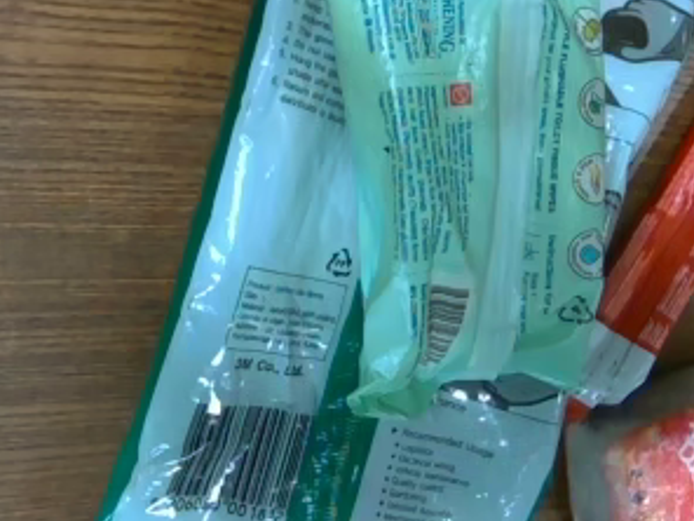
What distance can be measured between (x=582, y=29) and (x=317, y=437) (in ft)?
0.43

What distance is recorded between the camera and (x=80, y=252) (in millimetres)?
200

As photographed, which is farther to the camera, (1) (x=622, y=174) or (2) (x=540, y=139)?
(1) (x=622, y=174)

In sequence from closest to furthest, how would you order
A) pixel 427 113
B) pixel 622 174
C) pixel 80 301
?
pixel 427 113 < pixel 80 301 < pixel 622 174

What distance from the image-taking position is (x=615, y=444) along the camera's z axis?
242 mm

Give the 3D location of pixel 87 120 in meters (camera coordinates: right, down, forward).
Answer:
(-0.067, -0.036, 0.193)

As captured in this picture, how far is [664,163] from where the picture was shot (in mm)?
251

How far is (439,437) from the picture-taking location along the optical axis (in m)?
0.23

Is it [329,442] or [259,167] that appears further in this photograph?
[329,442]

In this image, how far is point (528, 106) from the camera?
0.612 feet

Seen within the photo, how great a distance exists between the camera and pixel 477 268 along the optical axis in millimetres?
190

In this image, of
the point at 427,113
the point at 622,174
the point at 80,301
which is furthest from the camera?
the point at 622,174

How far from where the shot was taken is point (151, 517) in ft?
0.67

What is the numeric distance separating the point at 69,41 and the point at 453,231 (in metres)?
0.11

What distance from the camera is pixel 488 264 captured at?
0.628 feet

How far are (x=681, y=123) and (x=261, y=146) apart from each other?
145 millimetres

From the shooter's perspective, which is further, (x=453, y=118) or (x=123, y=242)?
(x=123, y=242)

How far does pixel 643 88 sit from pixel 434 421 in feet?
0.38

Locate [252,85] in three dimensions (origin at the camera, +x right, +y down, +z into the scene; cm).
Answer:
(-2.4, -4.4, 18.7)

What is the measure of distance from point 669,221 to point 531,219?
0.08m

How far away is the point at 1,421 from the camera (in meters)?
0.20

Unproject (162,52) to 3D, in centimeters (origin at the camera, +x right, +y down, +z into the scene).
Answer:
(-4.8, -5.4, 19.5)

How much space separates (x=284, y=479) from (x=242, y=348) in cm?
4.2
